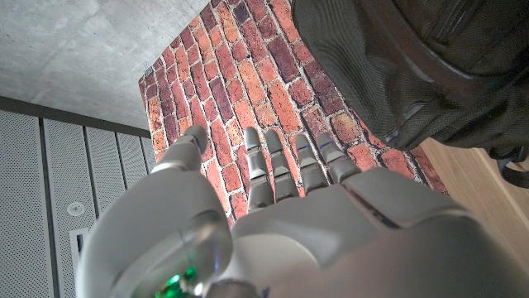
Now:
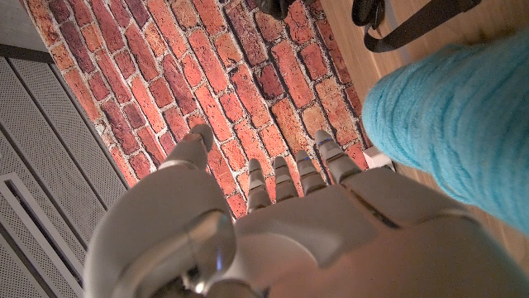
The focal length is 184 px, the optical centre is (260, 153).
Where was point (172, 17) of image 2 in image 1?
[253, 117]
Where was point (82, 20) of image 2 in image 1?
[181, 115]
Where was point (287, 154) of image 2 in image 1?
hidden
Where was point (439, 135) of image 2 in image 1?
out of view
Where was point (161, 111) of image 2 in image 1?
[228, 195]
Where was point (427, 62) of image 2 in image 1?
out of view
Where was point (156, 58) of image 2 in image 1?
[233, 147]
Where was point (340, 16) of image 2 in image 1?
hidden
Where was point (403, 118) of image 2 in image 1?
out of view
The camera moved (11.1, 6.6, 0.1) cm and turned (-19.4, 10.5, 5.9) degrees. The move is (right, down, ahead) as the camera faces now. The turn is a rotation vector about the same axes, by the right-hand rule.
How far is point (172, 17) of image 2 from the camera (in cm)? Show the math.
Match in image 1: (253, 117)
Lens distortion: small, but non-square pixels can throw off triangulation
Estimated depth ≈ 57.0 cm
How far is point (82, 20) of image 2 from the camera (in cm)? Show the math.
Match in image 1: (181, 115)
Lens distortion: small, but non-square pixels can throw off triangulation
Estimated depth ≈ 64.7 cm
